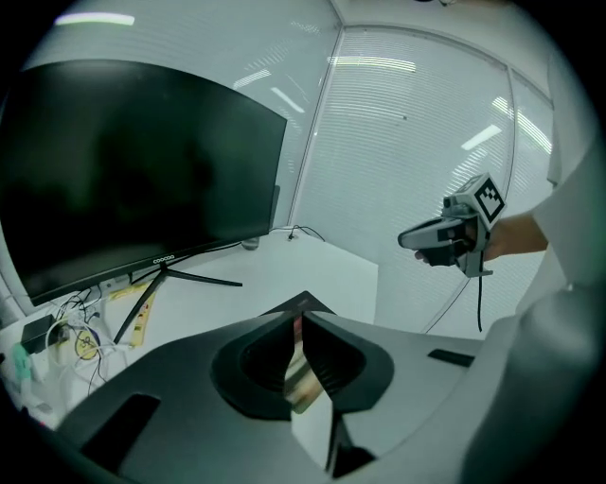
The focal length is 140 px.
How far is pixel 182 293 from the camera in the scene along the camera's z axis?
0.270m

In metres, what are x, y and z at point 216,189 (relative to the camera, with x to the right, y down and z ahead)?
(-0.177, -0.110, 0.259)

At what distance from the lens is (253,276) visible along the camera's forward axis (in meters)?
0.408

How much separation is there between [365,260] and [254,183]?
65.5 centimetres

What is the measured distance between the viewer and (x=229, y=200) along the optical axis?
0.297 metres

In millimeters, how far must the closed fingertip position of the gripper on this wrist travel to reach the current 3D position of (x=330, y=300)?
325

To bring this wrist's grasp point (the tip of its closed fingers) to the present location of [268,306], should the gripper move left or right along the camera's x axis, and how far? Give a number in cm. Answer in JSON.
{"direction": "left", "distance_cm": 9.0}

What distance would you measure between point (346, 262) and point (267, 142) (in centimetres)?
57.2

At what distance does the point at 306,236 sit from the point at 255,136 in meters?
0.593

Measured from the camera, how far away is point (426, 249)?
21.0 cm

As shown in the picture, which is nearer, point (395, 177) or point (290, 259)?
point (290, 259)

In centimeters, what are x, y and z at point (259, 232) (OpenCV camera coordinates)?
(-12.7, -3.2, 42.1)

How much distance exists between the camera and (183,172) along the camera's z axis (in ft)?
0.629

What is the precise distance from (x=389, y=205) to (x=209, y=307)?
2.739ft

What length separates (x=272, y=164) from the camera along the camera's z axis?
359 millimetres

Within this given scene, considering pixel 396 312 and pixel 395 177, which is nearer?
pixel 395 177

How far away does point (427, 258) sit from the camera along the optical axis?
0.220 metres

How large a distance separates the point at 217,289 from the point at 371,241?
2.454ft

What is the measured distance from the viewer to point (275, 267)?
48.0 cm

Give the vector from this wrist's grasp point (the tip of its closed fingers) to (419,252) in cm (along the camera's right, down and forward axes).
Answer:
(21.5, -3.4, 11.5)

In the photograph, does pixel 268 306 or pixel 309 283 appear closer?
pixel 268 306

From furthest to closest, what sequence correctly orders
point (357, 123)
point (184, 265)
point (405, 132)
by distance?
point (357, 123) → point (405, 132) → point (184, 265)

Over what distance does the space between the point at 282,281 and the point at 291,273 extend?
5.2cm

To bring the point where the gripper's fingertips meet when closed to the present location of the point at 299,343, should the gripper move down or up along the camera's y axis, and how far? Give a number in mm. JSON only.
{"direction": "down", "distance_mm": 156}

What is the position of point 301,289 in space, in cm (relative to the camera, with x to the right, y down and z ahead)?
(-0.1, 14.1, 41.4)

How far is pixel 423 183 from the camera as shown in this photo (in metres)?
0.548

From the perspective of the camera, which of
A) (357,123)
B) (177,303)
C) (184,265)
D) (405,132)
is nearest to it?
(177,303)
